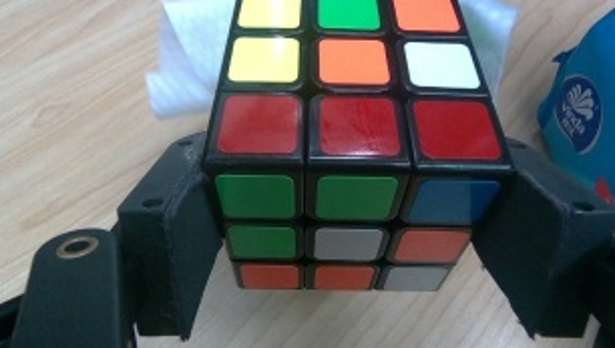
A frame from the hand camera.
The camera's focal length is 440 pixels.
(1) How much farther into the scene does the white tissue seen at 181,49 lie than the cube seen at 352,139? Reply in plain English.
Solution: Subtracting the depth of the cube seen at 352,139 from that of the white tissue seen at 181,49 gives 0.06 meters.
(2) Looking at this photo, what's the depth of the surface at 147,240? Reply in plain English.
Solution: The photo places the surface at 147,240 at a depth of 0.07 meters.
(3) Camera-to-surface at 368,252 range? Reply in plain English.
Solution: Measured from the camera, the surface at 368,252 is 0.09 meters away.
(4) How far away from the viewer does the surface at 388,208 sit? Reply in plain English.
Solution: The camera is separated from the surface at 388,208 by 0.08 meters.
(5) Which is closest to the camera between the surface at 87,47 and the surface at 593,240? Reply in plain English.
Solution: Checking the surface at 87,47 against the surface at 593,240, the one with less depth is the surface at 593,240.
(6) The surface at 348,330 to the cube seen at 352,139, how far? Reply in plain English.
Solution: In the real scene, the surface at 348,330 and the cube seen at 352,139 are separated by 0.11 meters, point to point.
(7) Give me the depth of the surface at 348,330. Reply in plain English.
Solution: Seen from the camera, the surface at 348,330 lies at a depth of 0.17 meters.
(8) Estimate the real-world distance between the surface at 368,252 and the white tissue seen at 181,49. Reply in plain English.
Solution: The white tissue seen at 181,49 lies at a distance from the surface at 368,252 of about 0.09 meters.
